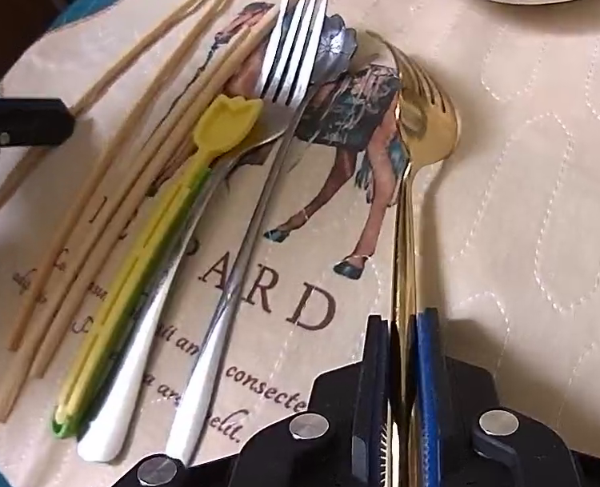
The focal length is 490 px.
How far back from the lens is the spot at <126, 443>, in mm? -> That's 143 millimetres.
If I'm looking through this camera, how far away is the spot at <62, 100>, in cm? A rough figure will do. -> The camera is 23 centimetres from the spot at <62, 100>.
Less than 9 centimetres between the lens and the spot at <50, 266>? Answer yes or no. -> No
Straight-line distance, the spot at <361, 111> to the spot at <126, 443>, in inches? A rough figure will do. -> That's roughly 5 inches.
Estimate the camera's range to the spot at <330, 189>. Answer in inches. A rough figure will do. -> 6 inches.
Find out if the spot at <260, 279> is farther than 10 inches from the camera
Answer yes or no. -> No
